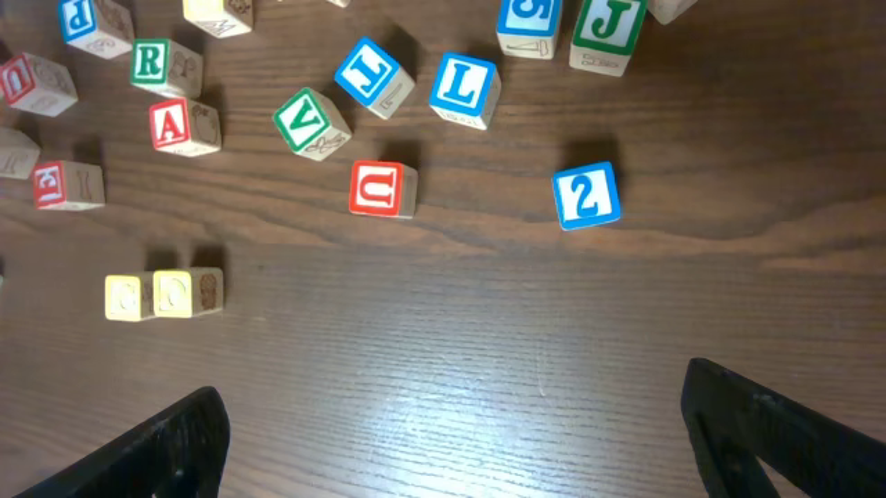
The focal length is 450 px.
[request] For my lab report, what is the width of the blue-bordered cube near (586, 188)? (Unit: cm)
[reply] about 3.0 centimeters
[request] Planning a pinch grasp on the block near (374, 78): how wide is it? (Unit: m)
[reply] about 0.039 meters
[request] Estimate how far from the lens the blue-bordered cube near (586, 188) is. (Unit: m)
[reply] about 0.225 meters
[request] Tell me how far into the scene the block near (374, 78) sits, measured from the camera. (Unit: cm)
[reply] about 25.1 centimeters
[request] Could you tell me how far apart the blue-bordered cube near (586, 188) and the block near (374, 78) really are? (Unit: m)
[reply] about 0.131 meters
